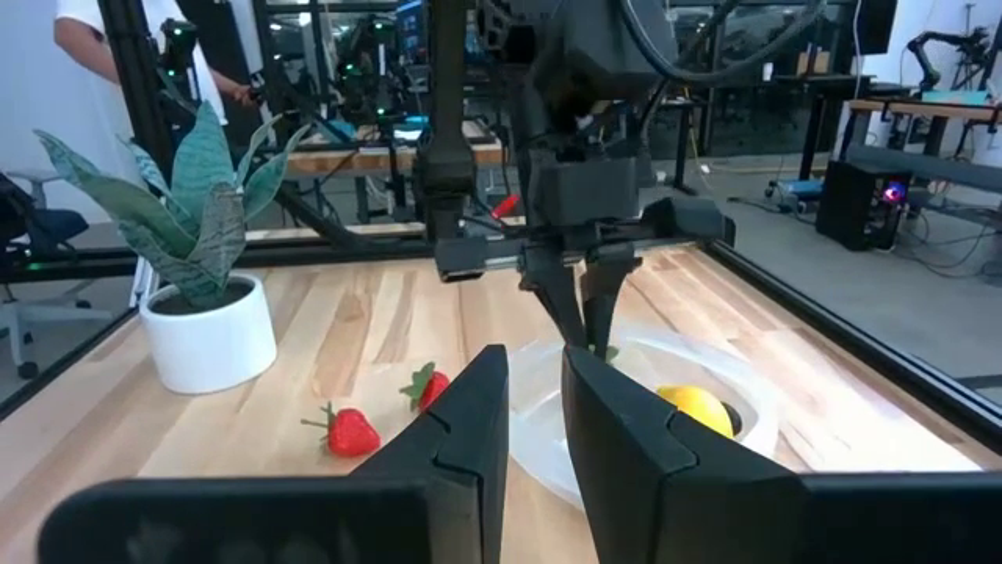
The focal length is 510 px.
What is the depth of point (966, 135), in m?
2.961
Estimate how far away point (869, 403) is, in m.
0.394
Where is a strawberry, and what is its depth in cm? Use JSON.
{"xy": [429, 376], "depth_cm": 40.4}
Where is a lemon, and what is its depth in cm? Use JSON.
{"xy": [694, 400], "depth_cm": 33.0}
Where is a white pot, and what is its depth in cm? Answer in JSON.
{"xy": [213, 350], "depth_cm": 42.2}
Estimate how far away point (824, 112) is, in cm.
361.9
